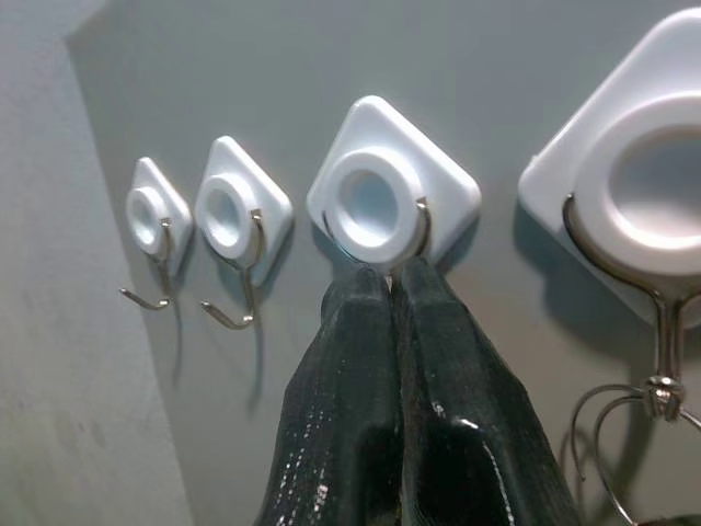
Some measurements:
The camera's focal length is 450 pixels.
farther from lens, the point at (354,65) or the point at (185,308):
the point at (185,308)
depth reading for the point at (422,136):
10.3 cm
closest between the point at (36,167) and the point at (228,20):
the point at (228,20)
